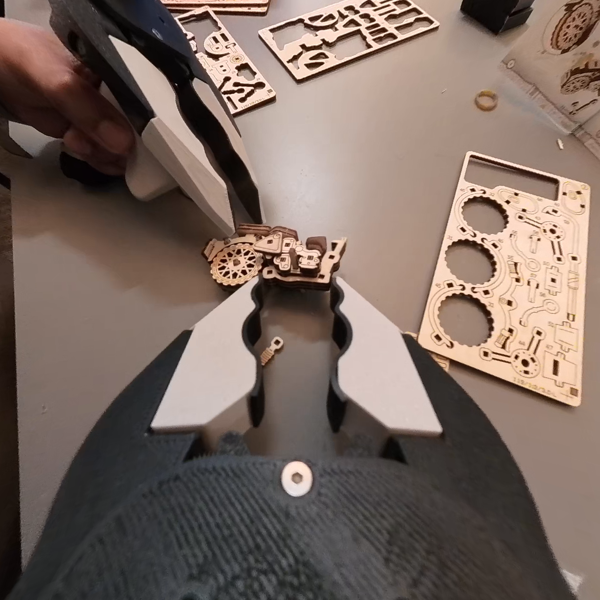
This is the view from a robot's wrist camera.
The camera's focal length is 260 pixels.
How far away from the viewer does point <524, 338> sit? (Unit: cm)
Estimated at 15.4 cm.

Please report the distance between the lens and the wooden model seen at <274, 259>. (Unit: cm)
15.2 cm, roughly.

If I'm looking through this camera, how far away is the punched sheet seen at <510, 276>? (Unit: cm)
The camera is 16.8 cm from the punched sheet seen at <510, 276>.

